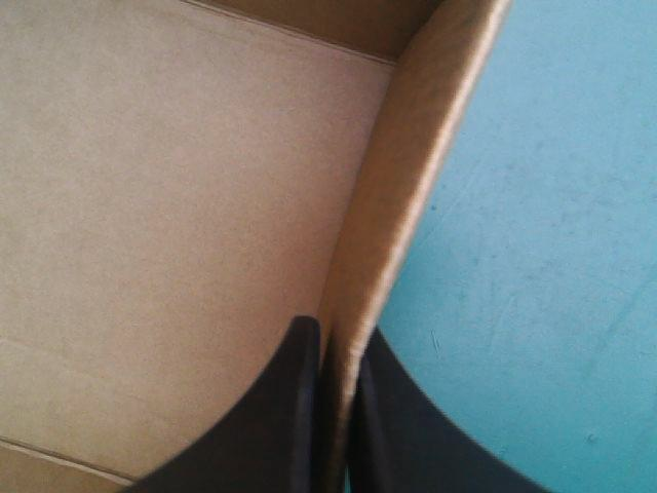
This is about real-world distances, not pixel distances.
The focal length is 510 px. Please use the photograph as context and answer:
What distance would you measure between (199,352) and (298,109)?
0.355ft

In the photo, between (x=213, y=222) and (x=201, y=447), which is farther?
(x=213, y=222)

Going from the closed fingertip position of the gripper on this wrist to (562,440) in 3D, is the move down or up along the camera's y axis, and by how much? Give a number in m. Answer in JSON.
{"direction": "down", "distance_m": 0.057}

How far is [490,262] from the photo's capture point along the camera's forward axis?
205 millimetres

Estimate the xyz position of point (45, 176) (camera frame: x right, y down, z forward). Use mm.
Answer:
(-114, -19, 208)

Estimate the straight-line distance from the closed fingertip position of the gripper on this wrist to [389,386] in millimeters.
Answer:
36

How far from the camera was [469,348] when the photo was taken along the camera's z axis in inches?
8.23

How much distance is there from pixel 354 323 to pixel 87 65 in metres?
0.163

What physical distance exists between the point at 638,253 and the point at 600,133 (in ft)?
0.163

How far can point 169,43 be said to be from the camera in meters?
0.200

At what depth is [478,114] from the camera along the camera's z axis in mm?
199

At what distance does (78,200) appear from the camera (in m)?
0.208

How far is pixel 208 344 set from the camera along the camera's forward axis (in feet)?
0.695

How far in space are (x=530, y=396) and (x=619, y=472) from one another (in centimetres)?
4.9

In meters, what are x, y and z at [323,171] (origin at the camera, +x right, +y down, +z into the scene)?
(-0.001, -0.021, 0.202)

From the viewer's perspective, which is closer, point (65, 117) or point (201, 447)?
point (201, 447)

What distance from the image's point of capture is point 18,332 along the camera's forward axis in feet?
0.709

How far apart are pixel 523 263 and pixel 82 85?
189 millimetres

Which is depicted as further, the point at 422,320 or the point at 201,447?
the point at 422,320

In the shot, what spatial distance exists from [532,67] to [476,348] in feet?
0.371

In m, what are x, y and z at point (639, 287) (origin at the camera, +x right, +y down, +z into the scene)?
(0.123, 0.025, 0.203)

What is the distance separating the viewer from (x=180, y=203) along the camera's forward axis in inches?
8.12

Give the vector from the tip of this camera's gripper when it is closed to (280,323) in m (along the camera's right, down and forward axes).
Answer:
(-0.021, 0.009, 0.087)

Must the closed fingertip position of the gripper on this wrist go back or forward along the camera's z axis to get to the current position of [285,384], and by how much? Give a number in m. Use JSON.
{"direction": "back", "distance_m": 0.034}

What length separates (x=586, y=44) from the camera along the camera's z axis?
194mm
